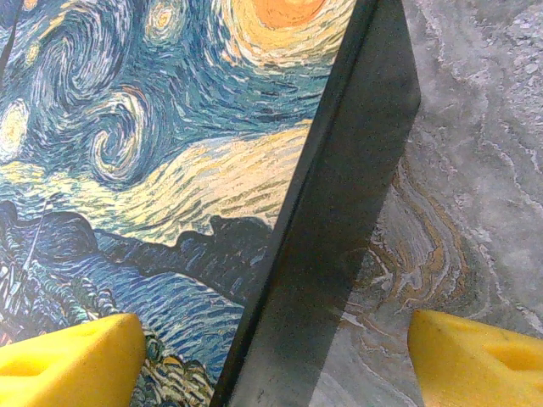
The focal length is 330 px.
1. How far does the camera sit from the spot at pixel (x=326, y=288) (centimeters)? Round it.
Close to 11 cm.
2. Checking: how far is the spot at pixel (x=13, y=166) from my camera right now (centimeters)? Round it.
Its depth is about 15 cm.
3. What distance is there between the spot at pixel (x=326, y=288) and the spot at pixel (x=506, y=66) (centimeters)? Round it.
About 12 cm, straight-line.
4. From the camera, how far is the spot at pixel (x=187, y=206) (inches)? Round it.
About 4 in from the camera.
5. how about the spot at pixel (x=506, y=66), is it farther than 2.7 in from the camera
Yes.
